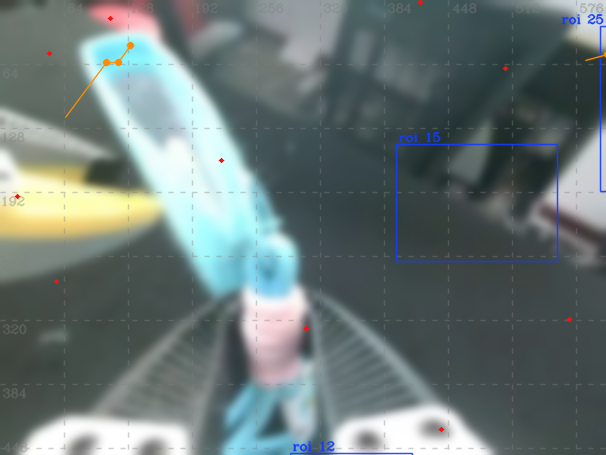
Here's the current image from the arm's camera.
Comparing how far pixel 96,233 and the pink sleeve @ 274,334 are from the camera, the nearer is the pink sleeve @ 274,334.
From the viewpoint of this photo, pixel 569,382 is 33.3 cm away.
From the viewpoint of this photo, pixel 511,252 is 42.2 cm away.
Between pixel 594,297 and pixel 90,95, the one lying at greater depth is pixel 90,95.
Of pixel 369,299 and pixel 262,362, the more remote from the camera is pixel 369,299.
